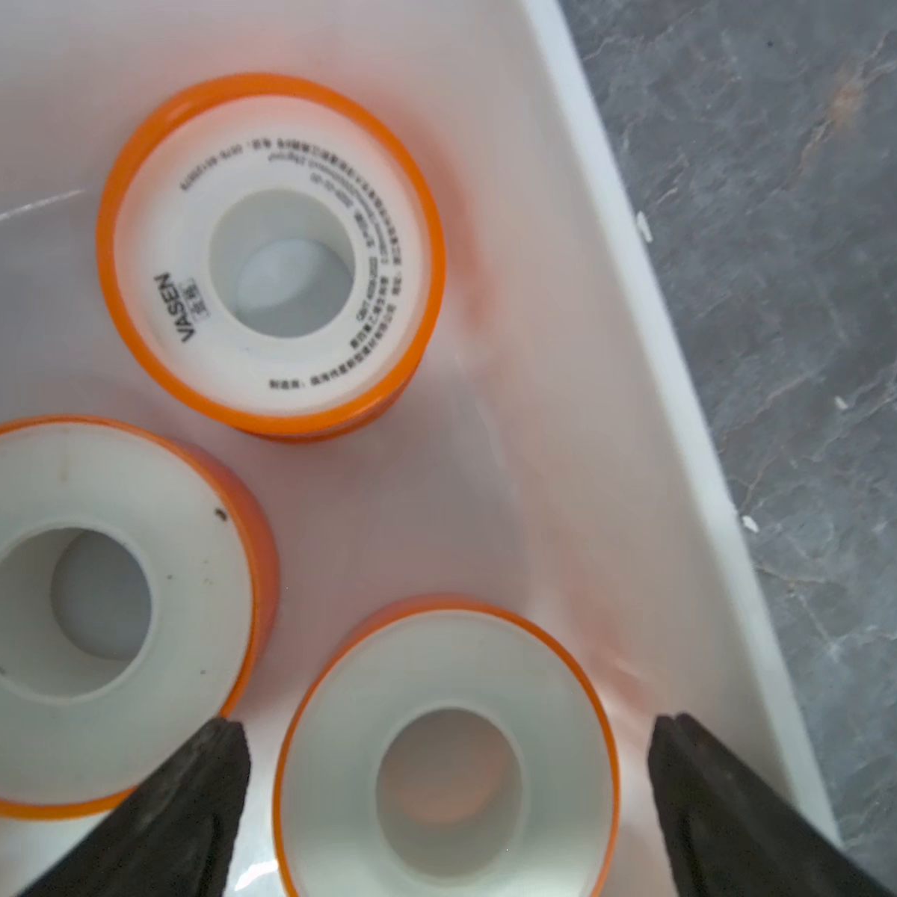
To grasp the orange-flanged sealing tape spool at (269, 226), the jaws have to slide left.
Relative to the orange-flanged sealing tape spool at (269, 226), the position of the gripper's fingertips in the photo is lower.
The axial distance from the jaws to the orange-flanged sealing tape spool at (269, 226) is 62 mm.
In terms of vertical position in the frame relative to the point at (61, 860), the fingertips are further up.
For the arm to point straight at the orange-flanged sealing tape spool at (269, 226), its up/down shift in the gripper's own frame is 80 mm up.
